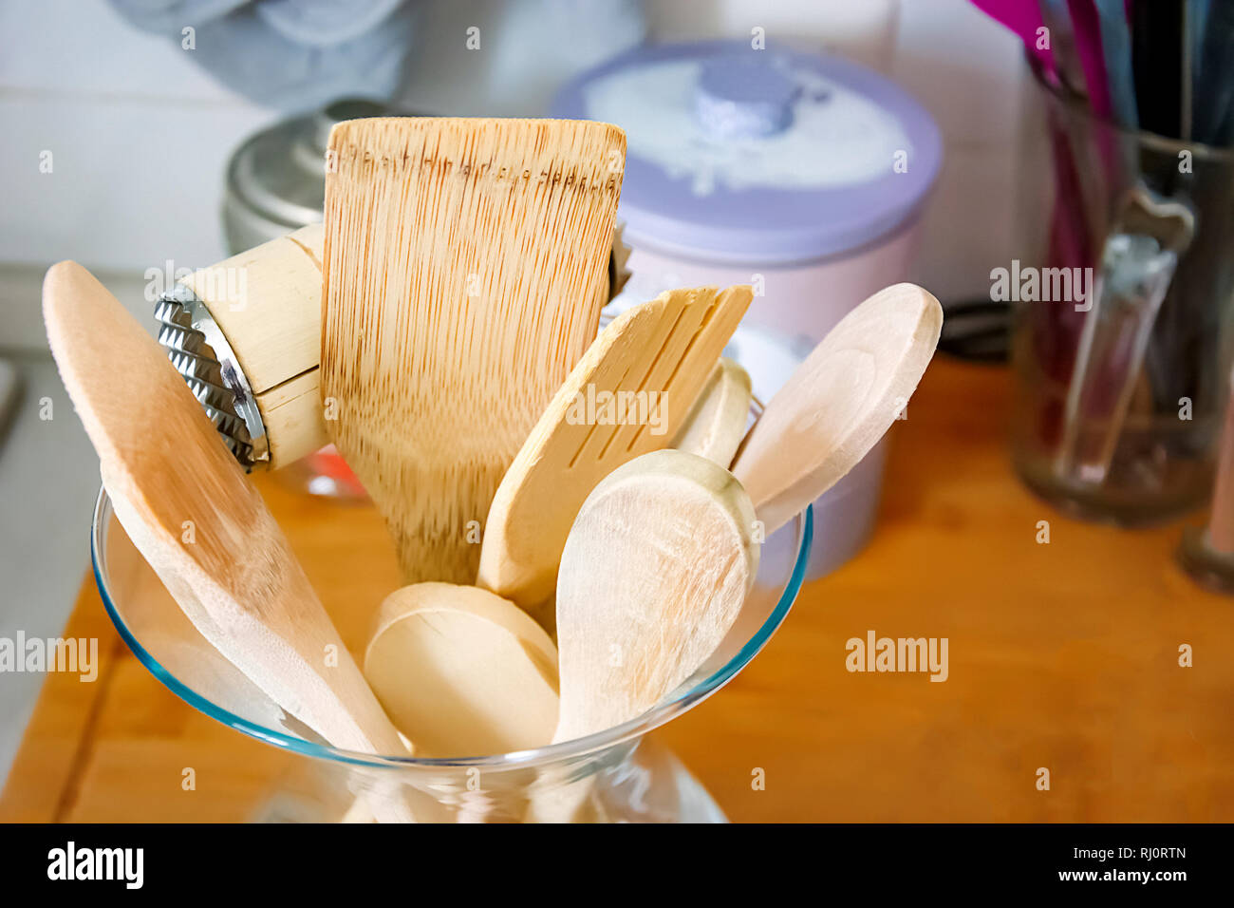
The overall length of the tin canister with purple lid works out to 163 millimetres.
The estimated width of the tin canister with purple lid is 106 millimetres.
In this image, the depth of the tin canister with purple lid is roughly 544 millimetres.
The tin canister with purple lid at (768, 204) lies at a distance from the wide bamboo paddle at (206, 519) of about 255 millimetres.
